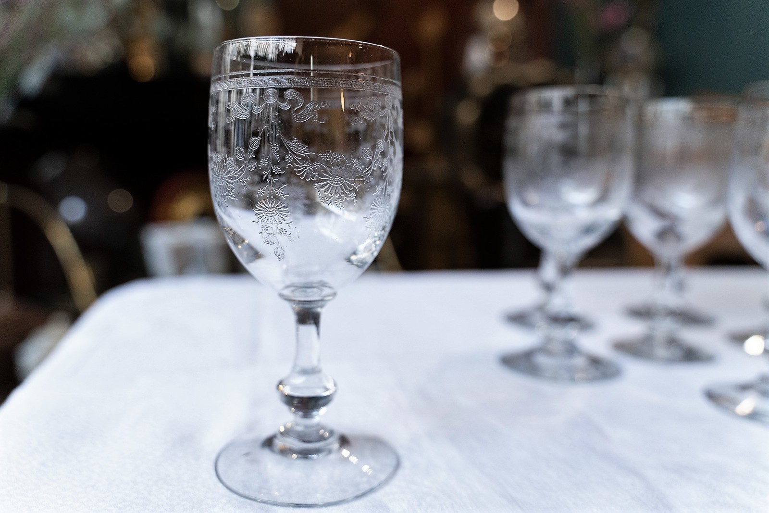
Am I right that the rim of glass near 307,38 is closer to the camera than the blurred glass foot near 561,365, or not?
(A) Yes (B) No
A

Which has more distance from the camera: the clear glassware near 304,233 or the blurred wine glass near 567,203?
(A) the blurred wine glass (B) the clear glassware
A

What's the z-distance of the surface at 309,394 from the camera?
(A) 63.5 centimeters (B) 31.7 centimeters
B

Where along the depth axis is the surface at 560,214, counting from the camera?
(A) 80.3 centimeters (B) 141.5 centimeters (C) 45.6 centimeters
C

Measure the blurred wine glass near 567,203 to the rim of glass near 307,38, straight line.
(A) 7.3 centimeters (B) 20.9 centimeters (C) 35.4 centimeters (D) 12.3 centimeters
B

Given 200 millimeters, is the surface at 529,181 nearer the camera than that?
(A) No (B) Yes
A

